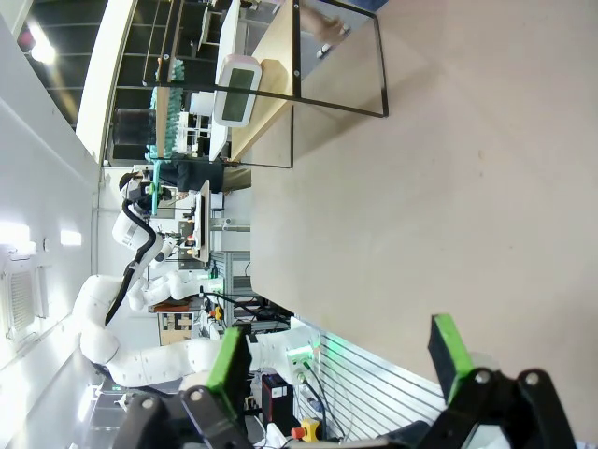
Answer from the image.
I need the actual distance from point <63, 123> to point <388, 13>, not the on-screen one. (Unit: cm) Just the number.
438.3

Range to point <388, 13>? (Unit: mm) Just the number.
473

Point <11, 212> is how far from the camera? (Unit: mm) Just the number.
2203

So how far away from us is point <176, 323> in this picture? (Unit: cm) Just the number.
339.3

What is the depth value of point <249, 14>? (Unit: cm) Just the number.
186.2

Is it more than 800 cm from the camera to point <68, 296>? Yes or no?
no

